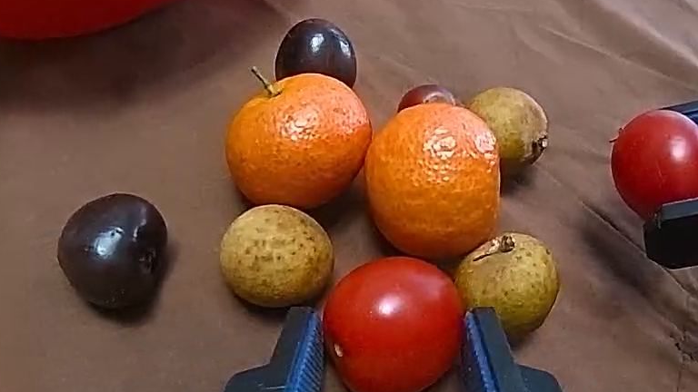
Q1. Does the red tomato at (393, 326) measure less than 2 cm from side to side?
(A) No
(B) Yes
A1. A

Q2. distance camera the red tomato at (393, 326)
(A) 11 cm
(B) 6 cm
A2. A

